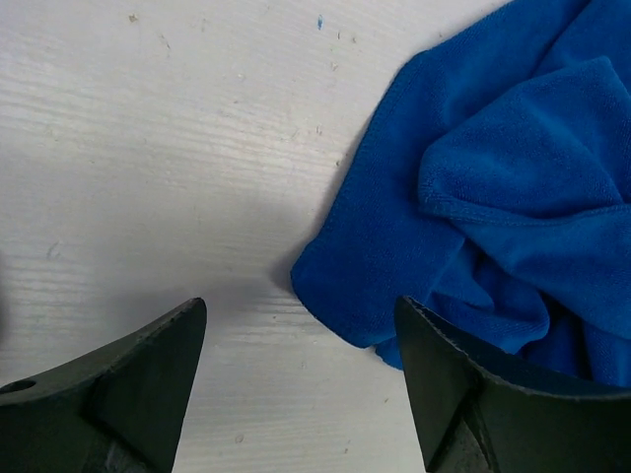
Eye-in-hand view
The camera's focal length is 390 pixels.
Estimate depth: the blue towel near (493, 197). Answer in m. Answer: 0.176 m
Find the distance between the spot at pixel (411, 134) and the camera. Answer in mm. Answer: 192 mm
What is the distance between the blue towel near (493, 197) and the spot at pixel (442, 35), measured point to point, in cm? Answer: 9.3 cm
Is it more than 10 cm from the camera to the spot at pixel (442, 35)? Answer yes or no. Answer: yes
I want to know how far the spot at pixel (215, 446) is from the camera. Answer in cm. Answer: 18.3 cm
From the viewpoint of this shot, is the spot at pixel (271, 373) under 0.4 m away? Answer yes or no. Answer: yes
